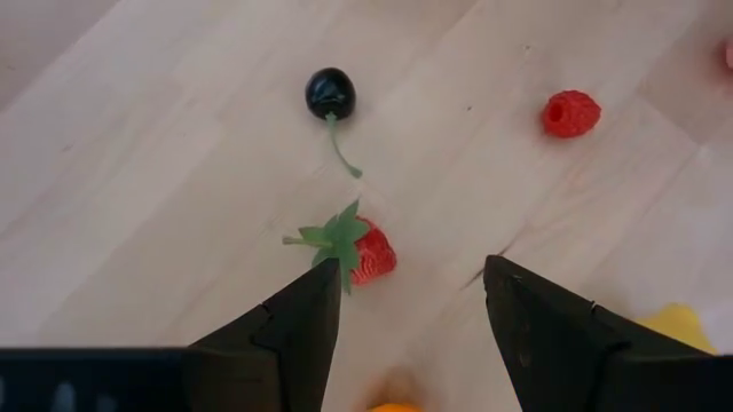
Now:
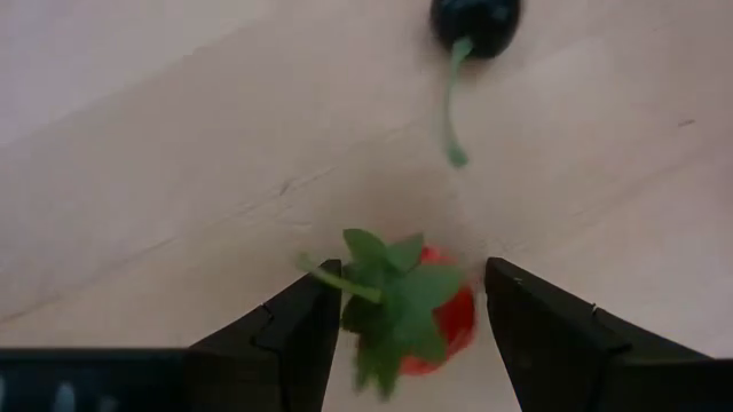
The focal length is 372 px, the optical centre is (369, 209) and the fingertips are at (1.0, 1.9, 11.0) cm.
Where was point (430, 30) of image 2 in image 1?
[312, 114]
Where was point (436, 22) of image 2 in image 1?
[313, 111]
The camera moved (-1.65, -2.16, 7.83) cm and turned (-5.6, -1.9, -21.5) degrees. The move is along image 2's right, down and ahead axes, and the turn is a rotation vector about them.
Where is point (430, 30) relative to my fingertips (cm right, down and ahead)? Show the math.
Same point in image 1: (312, 114)
Lens distortion: small
Without the rotation = (312, 114) rotated by (5.6, 1.9, 21.5) degrees = (369, 63)
Shift in x = 369 - 430 = -61 px
Pixels from centre = 369 - 369 = 0 px
Depth = (focal length × move right - pixels from centre × move ahead) / shift = (372 × (-1.65) - 0 × 7.83) / (-61) = (-613.8 - 0) / (-61) = -613.8 / (-61) = 10.1 cm
Right of the camera = (x - centre x) × depth / focal length = (430 - 369) × 10.1 / 372 = 1.7 cm
Down from the camera = (y - centre y) × depth / focal length = (30 - 209) × 10.1 / 372 = -4.9 cm
Offset = (right, down, depth) - fingertips = (1.7, -4.9, 10.1) - (1.0, 1.9, 11.0) = (0.7, -6.8, -0.9) cm
If I closed now, would that point be between the fingertips? no
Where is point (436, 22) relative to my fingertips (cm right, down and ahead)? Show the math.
Same point in image 1: (313, 111)
Lens distortion: small
Without the rotation = (313, 111) rotated by (5.6, 1.9, 21.5) degrees = (371, 60)
Shift in x = 371 - 436 = -65 px
Pixels from centre = 371 - 369 = 2 px
Depth = (focal length × move right - pixels from centre × move ahead) / shift = (372 × (-1.65) - 2 × 7.83) / (-65) = (-613.8 - 15.66) / (-65) = -629.46 / (-65) = 9.7 cm
Right of the camera = (x - centre x) × depth / focal length = (436 - 369) × 9.7 / 372 = 1.7 cm
Down from the camera = (y - centre y) × depth / focal length = (22 - 209) × 9.7 / 372 = -4.9 cm
Offset = (right, down, depth) - fingertips = (1.7, -4.9, 9.7) - (1.0, 1.9, 11.0) = (0.7, -6.8, -1.3) cm
If I closed now, would that point be between the fingertips? no
